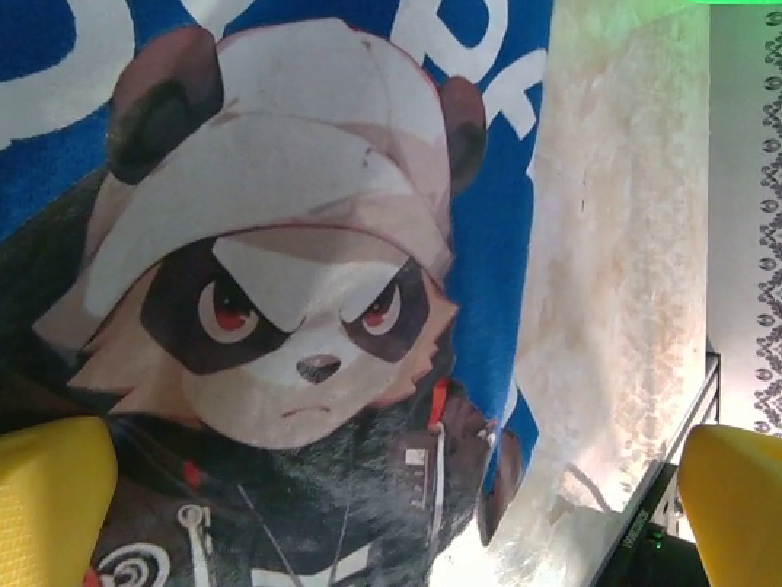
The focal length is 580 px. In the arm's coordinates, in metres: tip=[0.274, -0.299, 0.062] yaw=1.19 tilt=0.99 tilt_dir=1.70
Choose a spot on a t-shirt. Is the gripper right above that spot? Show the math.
T-shirt: at (171, 160)
Spot straight below the gripper: (270, 413)
Offset right in the picture ≈ -0.018 m
Offset up in the picture ≈ 0.048 m
Picture right, in the arm's axes = (cos(yaw), sin(yaw)) = (cos(1.19), sin(1.19)) = (0.372, 0.928)
Picture up, in the arm's axes = (-sin(yaw), cos(yaw)) = (-0.928, 0.372)
Move = offset right × picture right + offset up × picture up = -0.018 × (0.372, 0.928) + 0.048 × (-0.928, 0.372) = (-0.051, 0.001) m
Target = tip + move = (0.274, -0.299) + (-0.051, 0.001) = (0.223, -0.298) m
Length of the move = √((-0.051)² + 0.001²) = 0.051 m
Lined up (within 0.02 m)? 0.051 ≥ 0.02, so no
